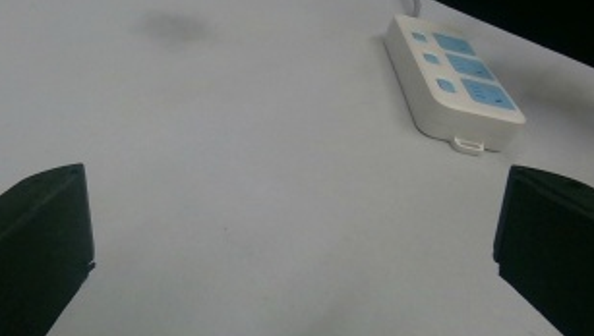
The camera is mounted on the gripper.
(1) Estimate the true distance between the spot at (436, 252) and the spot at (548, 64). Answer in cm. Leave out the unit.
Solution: 37.3
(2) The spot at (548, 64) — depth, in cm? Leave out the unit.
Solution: 49.8
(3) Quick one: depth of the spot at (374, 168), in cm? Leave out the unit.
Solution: 27.2
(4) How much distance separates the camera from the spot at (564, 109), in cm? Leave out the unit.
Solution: 41.7
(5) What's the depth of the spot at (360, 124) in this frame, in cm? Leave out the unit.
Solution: 30.7
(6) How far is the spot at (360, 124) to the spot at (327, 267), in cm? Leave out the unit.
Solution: 13.2
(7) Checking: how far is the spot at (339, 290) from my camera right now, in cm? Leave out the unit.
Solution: 19.9
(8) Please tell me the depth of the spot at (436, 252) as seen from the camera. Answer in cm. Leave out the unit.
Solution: 23.4
